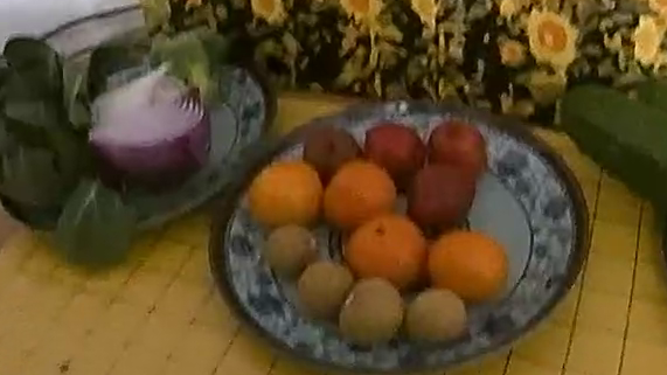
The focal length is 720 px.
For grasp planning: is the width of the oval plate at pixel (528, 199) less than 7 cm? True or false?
False.

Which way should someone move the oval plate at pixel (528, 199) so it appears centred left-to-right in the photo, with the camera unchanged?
Left.

